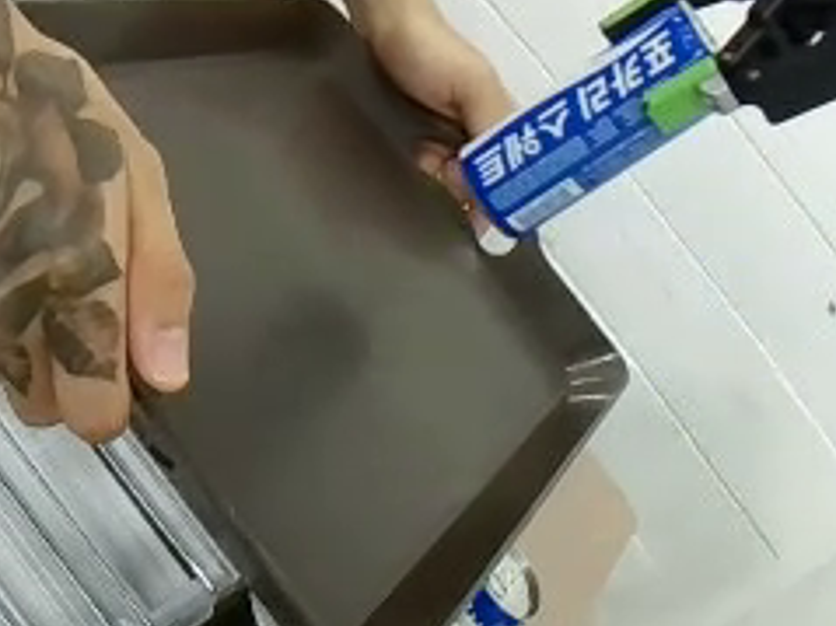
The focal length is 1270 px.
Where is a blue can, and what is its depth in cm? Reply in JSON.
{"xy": [645, 92], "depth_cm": 52.8}
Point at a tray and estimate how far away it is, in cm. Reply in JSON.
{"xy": [397, 389], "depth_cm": 59.6}
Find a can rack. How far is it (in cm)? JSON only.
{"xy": [61, 543], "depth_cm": 64.3}
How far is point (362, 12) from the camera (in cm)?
69.8
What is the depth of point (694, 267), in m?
1.965
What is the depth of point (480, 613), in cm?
63.2
